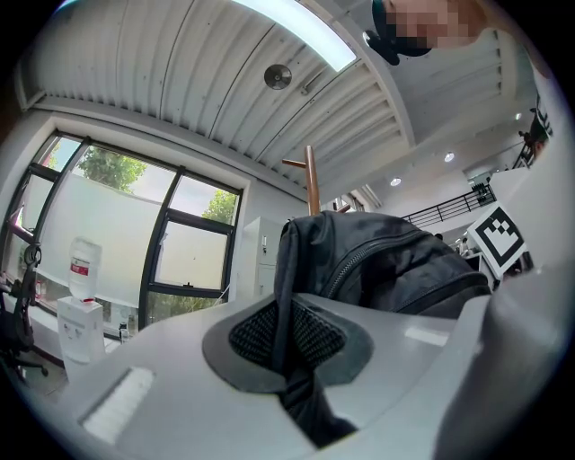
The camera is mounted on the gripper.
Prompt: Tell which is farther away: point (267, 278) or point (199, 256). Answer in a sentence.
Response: Point (199, 256) is farther.

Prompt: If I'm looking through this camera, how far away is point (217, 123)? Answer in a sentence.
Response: I'd estimate 4.2 ft.

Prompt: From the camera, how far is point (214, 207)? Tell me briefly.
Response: Around 5.7 ft.

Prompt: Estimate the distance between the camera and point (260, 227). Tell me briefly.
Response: Maybe 4.1 ft.

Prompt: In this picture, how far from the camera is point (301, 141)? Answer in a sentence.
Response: Its depth is about 5.3 ft.

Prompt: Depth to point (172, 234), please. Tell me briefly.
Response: Somewhere near 4.2 ft.

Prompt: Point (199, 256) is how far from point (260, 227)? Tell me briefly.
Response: Around 3.0 ft, point to point.

